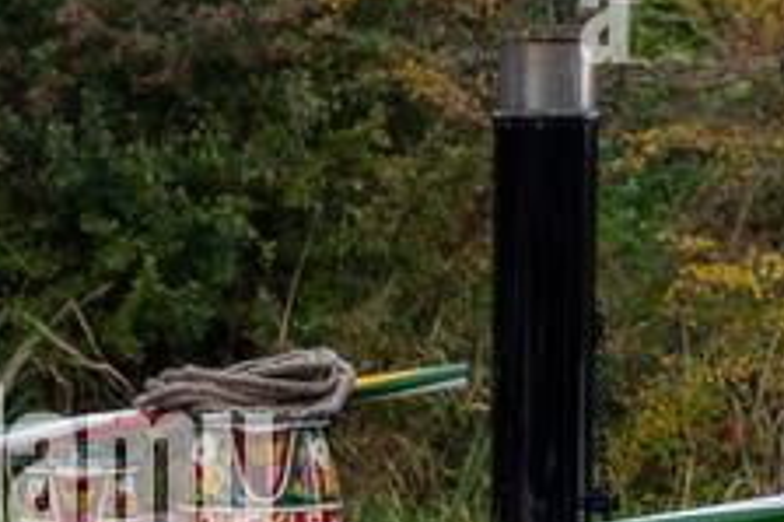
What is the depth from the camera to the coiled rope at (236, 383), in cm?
475.8
